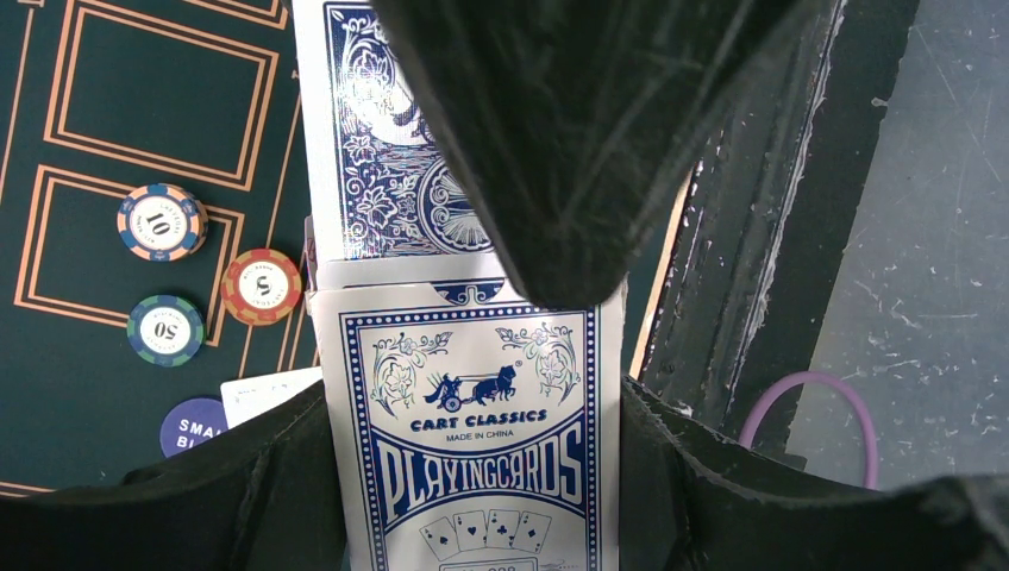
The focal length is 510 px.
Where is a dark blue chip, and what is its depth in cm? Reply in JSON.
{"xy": [189, 426], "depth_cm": 29.3}
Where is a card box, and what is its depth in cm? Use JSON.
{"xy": [476, 357], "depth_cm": 10.8}
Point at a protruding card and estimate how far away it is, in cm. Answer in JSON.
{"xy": [381, 156], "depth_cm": 10.0}
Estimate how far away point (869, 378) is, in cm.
34.2
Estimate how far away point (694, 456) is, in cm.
8.3
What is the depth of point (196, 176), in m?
0.284
